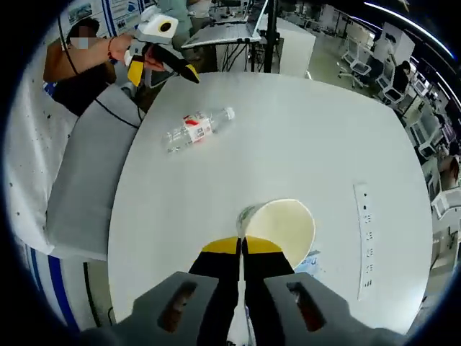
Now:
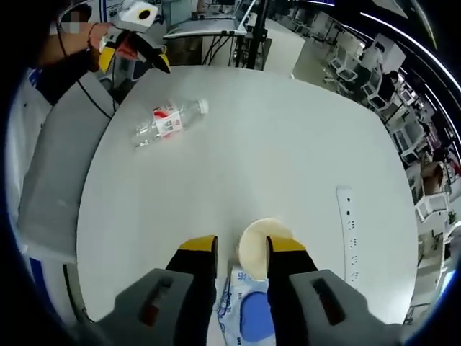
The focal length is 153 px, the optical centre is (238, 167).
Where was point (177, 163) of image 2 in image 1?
[210, 166]
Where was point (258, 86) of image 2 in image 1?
[277, 90]
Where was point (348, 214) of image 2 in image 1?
[364, 208]
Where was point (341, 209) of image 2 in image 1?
[359, 204]
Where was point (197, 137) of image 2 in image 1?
[226, 141]
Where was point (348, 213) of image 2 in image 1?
[364, 207]
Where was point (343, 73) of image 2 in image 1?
[356, 67]
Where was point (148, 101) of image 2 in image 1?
[174, 109]
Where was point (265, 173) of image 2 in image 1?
[289, 172]
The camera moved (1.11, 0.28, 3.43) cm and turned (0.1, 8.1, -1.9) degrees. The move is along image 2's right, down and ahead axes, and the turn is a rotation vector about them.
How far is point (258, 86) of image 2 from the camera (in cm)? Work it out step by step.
In image 1: (277, 90)
Lens distortion: too large to triangulate
Depth by eye ≈ 42.4 cm
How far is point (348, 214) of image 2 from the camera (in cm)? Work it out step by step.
In image 1: (364, 208)
Lens distortion: too large to triangulate
Depth by eye ≈ 26.5 cm
